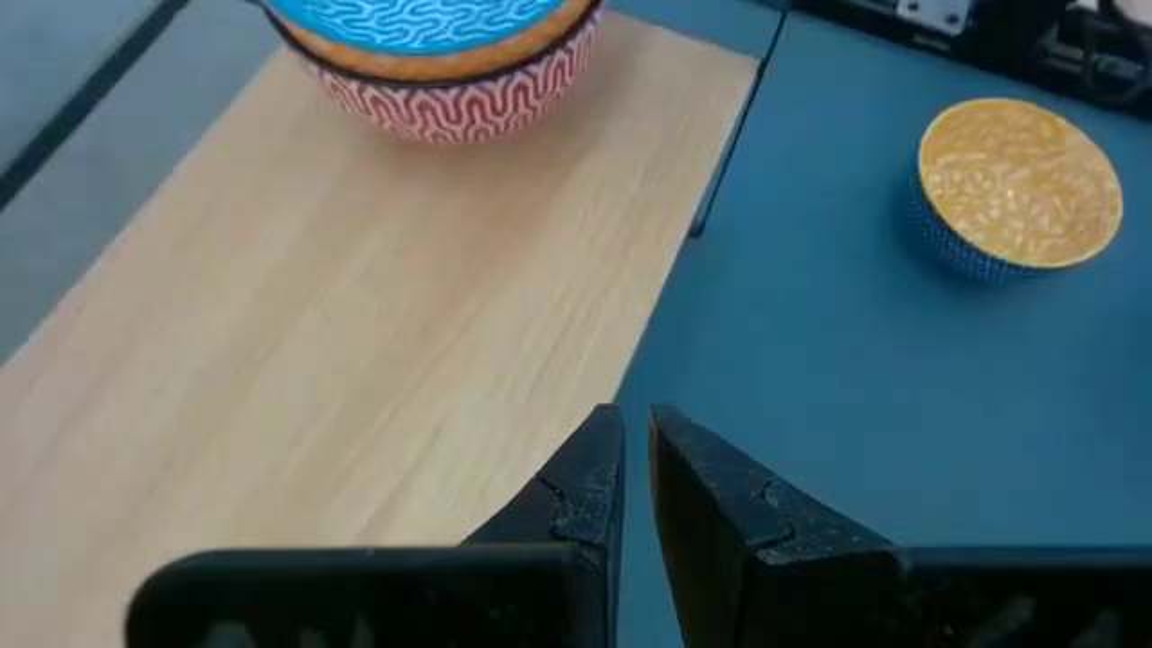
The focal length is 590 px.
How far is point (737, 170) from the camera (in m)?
0.428
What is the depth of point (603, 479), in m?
0.074
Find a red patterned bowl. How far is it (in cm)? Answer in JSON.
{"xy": [474, 108], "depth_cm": 19.2}
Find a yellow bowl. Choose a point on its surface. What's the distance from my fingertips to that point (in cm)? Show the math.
Where the fingertips would meet: at (635, 431), depth ≈ 11.0 cm
Yellow bowl: at (1017, 177), depth ≈ 39.7 cm
Forward = object depth - fingertip depth = 39.7 - 11.0 = 28.7 cm
Right of the fingertips ≈ 29.1 cm
Down from the fingertips ≈ -12.4 cm
Straight-line distance = sqrt(forward^2 + right^2 + down^2) = sqrt(28.7^2 + 29.1^2 + (-12.4)^2) = 42.7 cm
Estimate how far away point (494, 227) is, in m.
0.229
